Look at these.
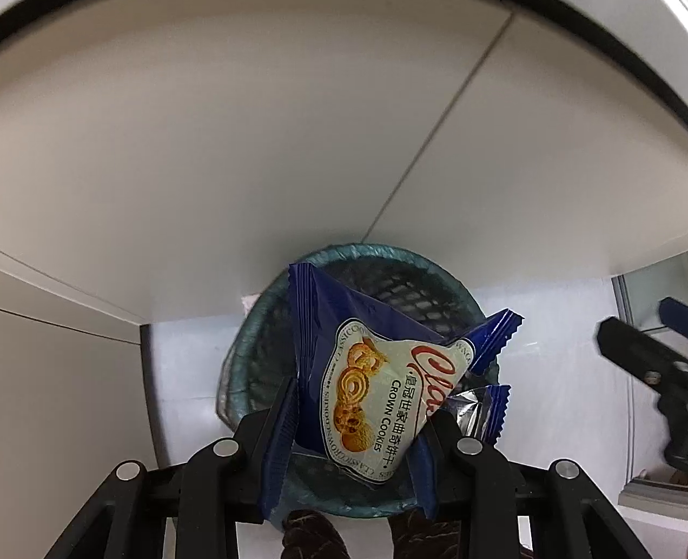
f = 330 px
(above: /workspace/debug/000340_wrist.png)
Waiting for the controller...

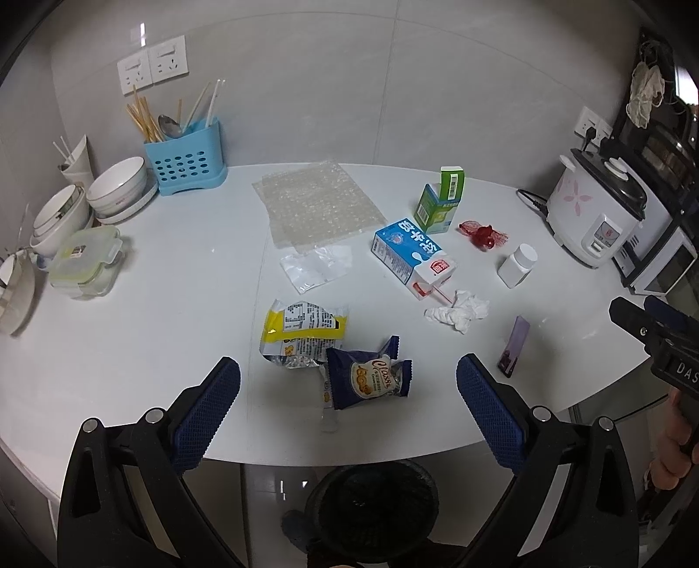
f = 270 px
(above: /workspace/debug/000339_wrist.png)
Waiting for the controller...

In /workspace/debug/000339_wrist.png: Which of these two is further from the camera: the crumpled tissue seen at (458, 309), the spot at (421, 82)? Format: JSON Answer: {"result": "spot at (421, 82)"}
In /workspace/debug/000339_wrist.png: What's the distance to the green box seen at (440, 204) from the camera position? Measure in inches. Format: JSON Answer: {"result_in": 14.9}
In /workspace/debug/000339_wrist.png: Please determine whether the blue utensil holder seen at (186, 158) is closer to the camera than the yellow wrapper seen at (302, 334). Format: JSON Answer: {"result": false}
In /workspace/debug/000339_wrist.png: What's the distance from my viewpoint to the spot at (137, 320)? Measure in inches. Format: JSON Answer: {"result_in": 11.5}
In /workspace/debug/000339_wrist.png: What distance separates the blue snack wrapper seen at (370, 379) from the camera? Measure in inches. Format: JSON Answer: {"result_in": 9.9}
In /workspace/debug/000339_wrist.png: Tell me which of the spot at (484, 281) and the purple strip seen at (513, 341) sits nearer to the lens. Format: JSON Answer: {"result": "purple strip seen at (513, 341)"}
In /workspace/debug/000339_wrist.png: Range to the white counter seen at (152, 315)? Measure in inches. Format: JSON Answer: {"result_in": 11.8}
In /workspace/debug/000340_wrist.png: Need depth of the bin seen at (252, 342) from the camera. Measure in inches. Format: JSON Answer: {"result_in": 11.4}
